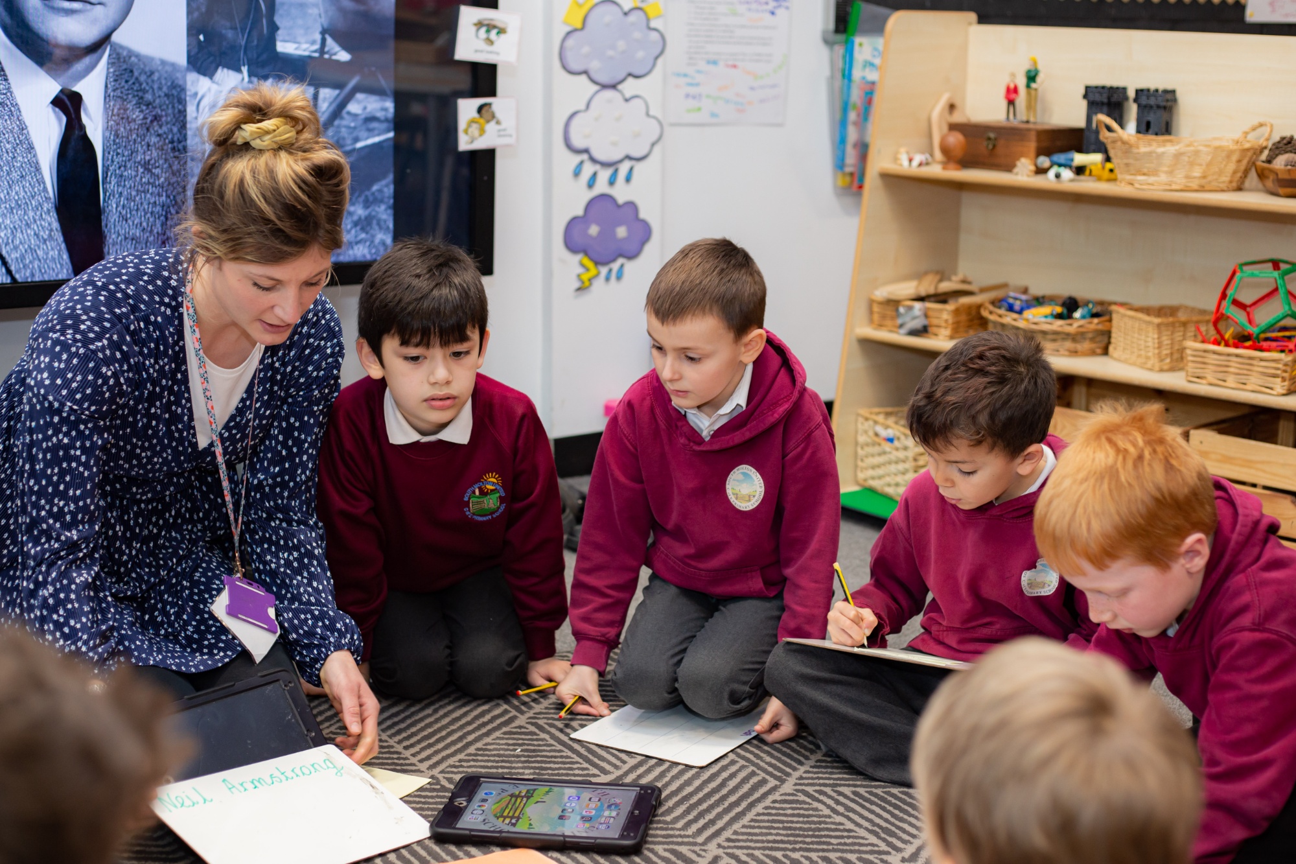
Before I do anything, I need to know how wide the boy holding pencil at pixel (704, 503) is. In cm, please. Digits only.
32.5

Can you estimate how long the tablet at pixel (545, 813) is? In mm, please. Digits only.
242

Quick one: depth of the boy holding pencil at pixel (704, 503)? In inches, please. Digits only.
95.9

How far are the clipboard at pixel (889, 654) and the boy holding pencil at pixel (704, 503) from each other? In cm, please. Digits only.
39.5

